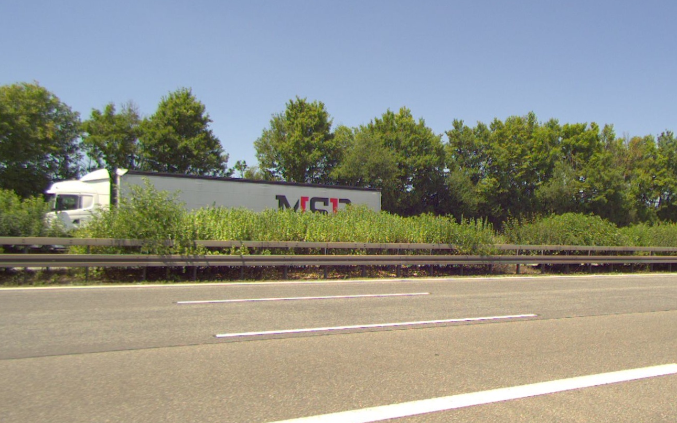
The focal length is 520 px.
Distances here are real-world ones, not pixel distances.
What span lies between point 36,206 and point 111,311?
808 cm

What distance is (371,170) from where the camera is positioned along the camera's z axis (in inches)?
1597

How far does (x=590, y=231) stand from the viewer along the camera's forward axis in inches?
852

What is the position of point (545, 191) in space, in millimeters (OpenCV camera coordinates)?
(20687, -1974, 49813)

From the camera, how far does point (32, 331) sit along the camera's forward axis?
7.55 metres

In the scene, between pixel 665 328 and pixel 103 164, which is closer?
pixel 665 328

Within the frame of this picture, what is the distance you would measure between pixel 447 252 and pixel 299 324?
11.1 metres

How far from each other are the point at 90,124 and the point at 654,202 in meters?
62.9

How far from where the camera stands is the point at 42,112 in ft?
121

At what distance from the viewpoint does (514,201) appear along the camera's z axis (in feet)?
166

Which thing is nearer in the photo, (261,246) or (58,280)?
(58,280)

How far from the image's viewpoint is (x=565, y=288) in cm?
1358

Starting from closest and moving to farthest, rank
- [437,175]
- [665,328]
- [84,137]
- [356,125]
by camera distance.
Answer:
[665,328] < [84,137] < [356,125] < [437,175]

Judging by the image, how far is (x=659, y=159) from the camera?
57.5 meters

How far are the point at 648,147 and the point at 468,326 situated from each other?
6317 centimetres

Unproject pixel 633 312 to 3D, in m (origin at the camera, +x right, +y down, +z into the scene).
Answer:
(5.90, 1.94, 9.63)

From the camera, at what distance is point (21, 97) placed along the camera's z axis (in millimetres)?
35000

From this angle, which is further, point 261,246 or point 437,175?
point 437,175

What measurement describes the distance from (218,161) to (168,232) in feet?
82.9

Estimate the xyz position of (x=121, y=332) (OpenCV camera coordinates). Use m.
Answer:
(-2.97, 1.61, 7.50)

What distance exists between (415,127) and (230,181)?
2188 cm

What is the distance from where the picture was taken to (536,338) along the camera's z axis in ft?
23.3

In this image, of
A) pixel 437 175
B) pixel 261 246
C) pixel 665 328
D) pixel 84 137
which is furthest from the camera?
pixel 437 175
